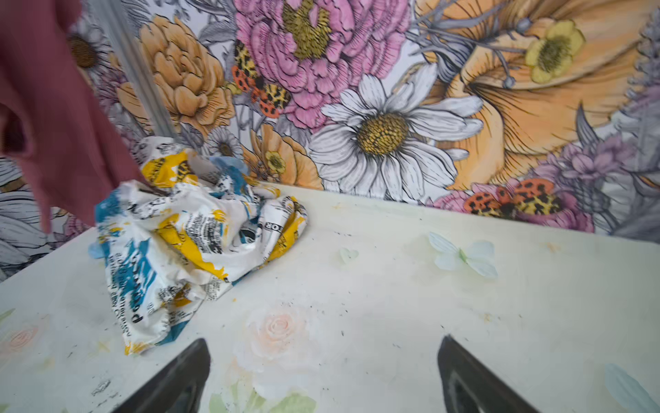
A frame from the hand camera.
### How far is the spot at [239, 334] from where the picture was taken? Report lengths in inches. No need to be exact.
about 12 inches

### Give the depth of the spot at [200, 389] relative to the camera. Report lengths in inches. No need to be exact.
about 3 inches

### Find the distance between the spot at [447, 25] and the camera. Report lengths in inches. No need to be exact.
about 13 inches

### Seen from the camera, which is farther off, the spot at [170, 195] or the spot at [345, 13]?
the spot at [345, 13]

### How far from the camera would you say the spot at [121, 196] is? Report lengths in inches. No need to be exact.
about 11 inches

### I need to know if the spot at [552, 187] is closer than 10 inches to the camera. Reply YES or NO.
NO

